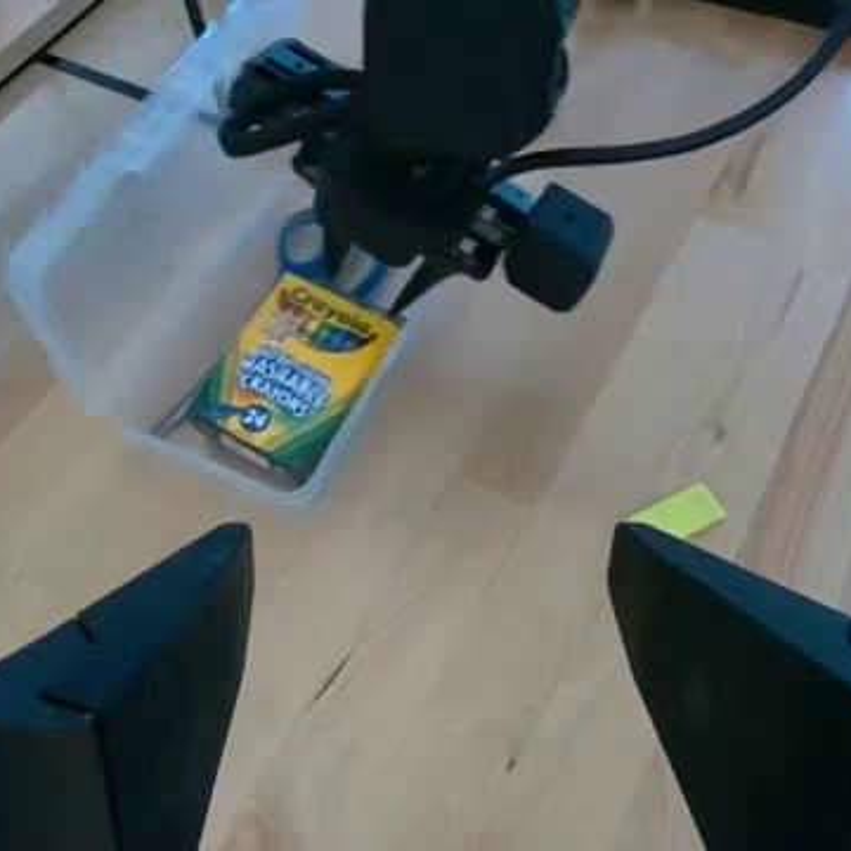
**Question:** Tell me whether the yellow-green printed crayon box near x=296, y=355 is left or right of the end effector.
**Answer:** left

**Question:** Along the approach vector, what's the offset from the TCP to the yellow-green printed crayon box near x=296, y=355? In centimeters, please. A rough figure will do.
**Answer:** about 30 centimeters

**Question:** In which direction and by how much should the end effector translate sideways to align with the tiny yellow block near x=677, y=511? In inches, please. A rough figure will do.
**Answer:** 6 inches to the right

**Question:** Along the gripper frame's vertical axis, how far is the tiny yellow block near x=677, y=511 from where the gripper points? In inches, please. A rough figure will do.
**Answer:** 4 inches down

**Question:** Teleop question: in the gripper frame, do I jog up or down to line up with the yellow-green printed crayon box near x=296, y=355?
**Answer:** down

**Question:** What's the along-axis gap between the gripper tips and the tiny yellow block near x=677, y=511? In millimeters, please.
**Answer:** about 251 millimeters

